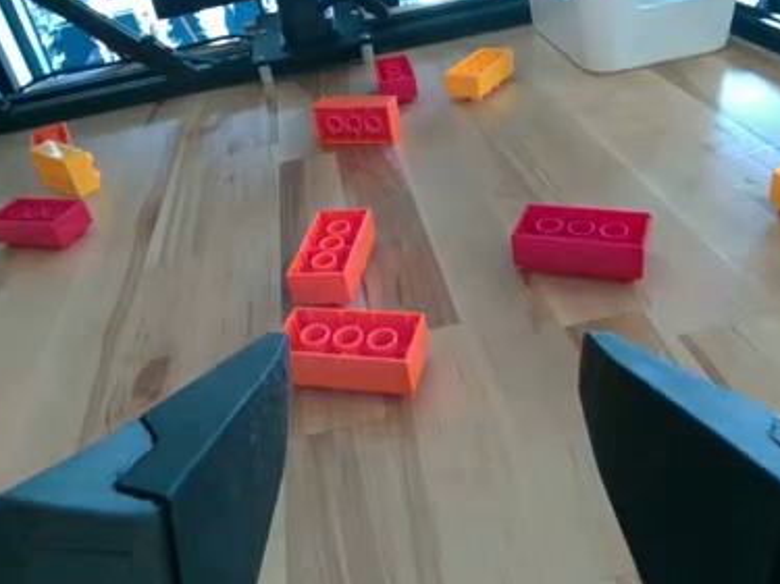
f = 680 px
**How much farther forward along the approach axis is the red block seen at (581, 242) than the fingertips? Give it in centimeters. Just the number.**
21.5

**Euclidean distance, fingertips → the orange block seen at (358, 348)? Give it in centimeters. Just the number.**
19.0

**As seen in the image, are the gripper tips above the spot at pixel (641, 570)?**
yes

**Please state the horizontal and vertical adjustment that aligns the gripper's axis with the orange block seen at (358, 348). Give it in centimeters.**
left: 2.0 / down: 9.0

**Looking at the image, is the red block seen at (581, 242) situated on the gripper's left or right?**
right

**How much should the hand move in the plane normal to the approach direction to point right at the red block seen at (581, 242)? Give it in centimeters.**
right: 8.8 / down: 5.9

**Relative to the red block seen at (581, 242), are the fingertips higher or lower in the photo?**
lower

